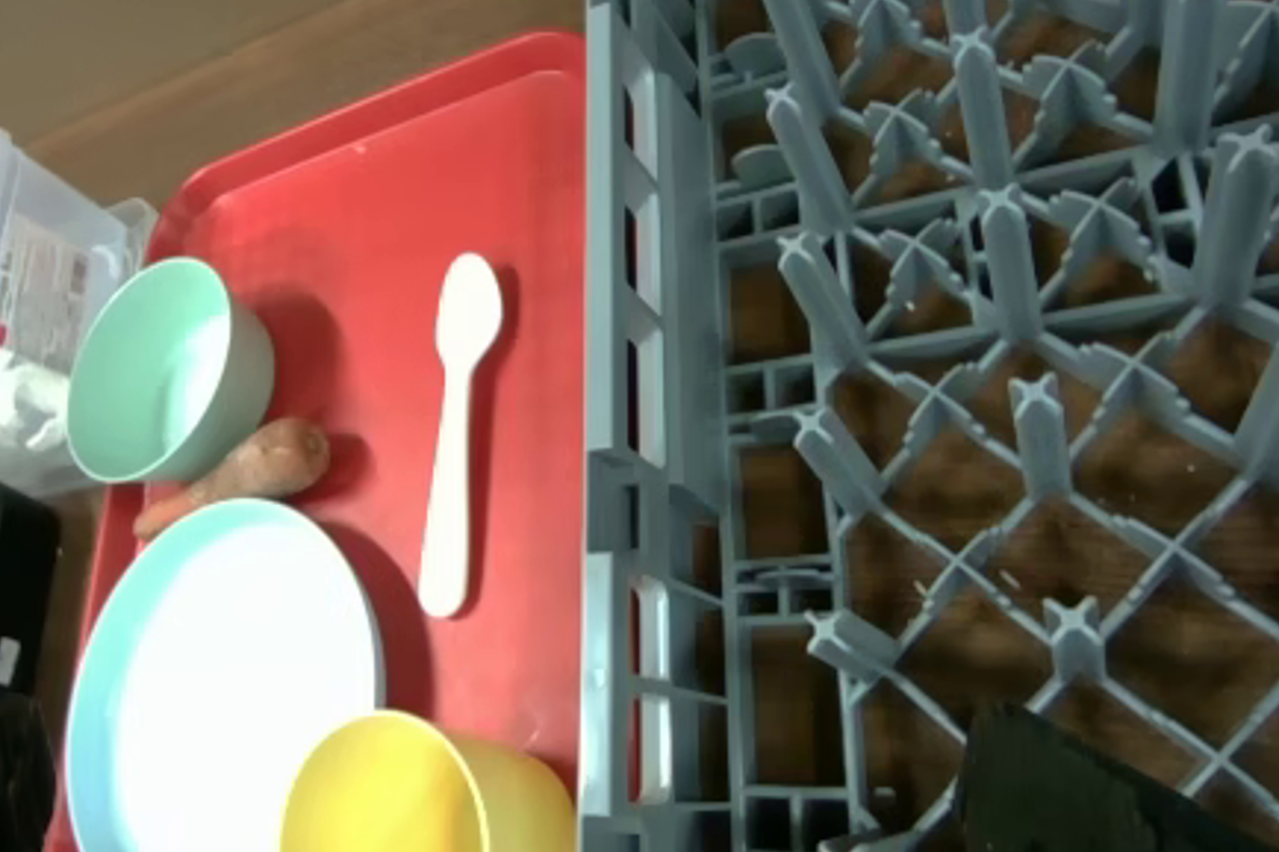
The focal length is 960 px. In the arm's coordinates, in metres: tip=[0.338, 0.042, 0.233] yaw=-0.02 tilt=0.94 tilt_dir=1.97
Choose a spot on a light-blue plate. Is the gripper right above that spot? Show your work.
Light-blue plate: pixel (231, 667)
Going straight down, the gripper lands at: (884, 785)
Error right in the picture: about -0.277 m
Error up in the picture: about 0.049 m
Picture right, in the arm's axes = (cos(yaw), sin(yaw)) = (cos(-0.02), sin(-0.02)) = (1.000, -0.020)
Picture up, in the arm's axes = (-sin(yaw), cos(yaw)) = (0.020, 1.000)
Move = error right * picture right + error up * picture up = -0.277 * (1.000, -0.020) + 0.049 * (0.020, 1.000) = (-0.276, 0.055) m
Goal = tip + move = (0.338, 0.042) + (-0.276, 0.055) = (0.062, 0.097) m
Distance to move = sqrt((-0.276)^2 + 0.055^2) = 0.281 m
Lined up (within 0.02 m)? 0.281 >= 0.02, so no
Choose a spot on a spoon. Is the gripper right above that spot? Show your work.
Spoon: pixel (472, 296)
Going straight down, the gripper lands at: (884, 785)
Error right in the picture: about -0.149 m
Error up in the picture: about 0.204 m
Picture right, in the arm's axes = (cos(yaw), sin(yaw)) = (cos(-0.02), sin(-0.02)) = (1.000, -0.020)
Picture up, in the arm's axes = (-sin(yaw), cos(yaw)) = (0.020, 1.000)
Move = error right * picture right + error up * picture up = -0.149 * (1.000, -0.020) + 0.204 * (0.020, 1.000) = (-0.145, 0.207) m
Goal = tip + move = (0.338, 0.042) + (-0.145, 0.207) = (0.193, 0.249) m
Distance to move = sqrt((-0.145)^2 + 0.207^2) = 0.253 m
Lined up (within 0.02 m)? 0.253 >= 0.02, so no
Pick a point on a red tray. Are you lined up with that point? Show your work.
Red tray: pixel (334, 216)
Going straight down, the gripper lands at: (884, 785)
Error right in the picture: about -0.243 m
Error up in the picture: about 0.281 m
Picture right, in the arm's axes = (cos(yaw), sin(yaw)) = (cos(-0.02), sin(-0.02)) = (1.000, -0.020)
Picture up, in the arm's axes = (-sin(yaw), cos(yaw)) = (0.020, 1.000)
Move = error right * picture right + error up * picture up = -0.243 * (1.000, -0.020) + 0.281 * (0.020, 1.000) = (-0.237, 0.286) m
Goal = tip + move = (0.338, 0.042) + (-0.237, 0.286) = (0.101, 0.328) m
Distance to move = sqrt((-0.237)^2 + 0.286^2) = 0.371 m
Lined up (within 0.02 m)? 0.371 >= 0.02, so no
